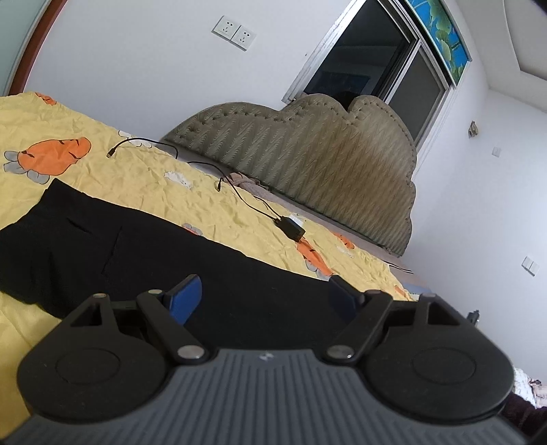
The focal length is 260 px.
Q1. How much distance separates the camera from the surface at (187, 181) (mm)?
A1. 574 millimetres

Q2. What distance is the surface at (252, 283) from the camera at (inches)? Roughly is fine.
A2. 13 inches

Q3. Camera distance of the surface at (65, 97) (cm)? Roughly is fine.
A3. 72 centimetres

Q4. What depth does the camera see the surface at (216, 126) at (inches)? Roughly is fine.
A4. 40 inches

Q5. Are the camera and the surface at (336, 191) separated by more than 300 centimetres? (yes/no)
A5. no

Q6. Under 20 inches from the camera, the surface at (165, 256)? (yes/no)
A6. yes

